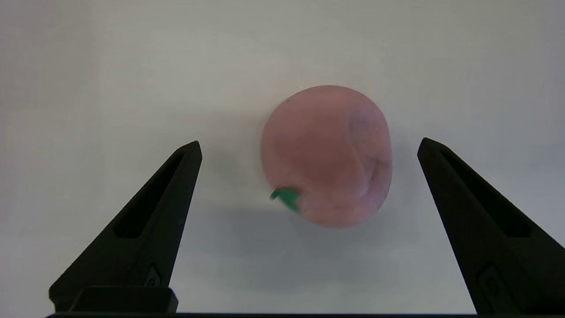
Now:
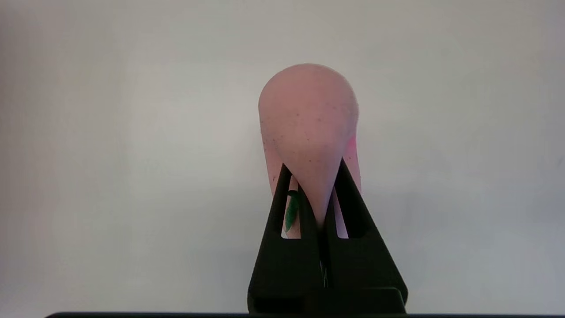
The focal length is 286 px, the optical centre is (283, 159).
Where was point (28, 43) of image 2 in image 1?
out of view
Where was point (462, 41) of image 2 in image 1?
out of view
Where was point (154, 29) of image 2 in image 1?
out of view
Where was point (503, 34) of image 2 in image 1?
out of view
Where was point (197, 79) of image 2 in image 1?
out of view
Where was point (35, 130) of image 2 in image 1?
out of view
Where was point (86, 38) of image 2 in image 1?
out of view
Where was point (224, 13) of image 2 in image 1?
out of view
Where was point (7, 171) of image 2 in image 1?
out of view
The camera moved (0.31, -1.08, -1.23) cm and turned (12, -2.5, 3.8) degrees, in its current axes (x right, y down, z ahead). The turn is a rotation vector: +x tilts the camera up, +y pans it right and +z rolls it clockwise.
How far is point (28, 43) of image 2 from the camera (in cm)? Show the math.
Same point in image 1: out of view, so can't triangulate
Depth by eye ≈ 23.2 cm
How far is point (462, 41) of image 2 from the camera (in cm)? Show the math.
Same point in image 1: out of view, so can't triangulate
Depth by eye ≈ 24.1 cm
